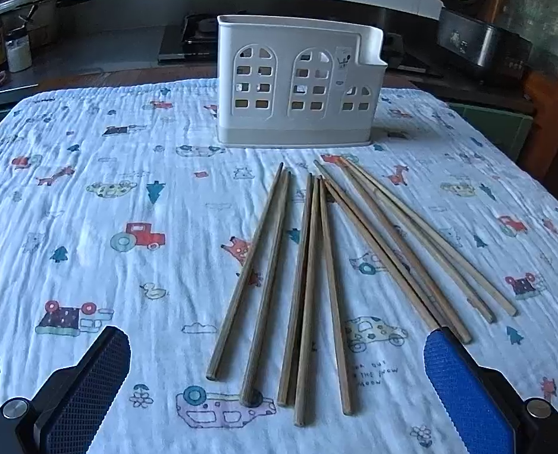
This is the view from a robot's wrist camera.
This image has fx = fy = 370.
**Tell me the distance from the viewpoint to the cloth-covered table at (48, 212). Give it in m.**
around 0.293 m

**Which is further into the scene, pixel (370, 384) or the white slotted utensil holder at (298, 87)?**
the white slotted utensil holder at (298, 87)

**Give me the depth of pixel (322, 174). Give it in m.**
around 0.371 m

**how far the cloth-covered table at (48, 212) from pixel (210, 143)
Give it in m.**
around 0.198 m

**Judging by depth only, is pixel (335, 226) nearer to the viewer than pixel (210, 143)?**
yes

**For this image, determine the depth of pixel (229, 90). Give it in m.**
around 0.366 m

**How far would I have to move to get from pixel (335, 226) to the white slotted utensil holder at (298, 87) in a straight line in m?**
around 0.163 m

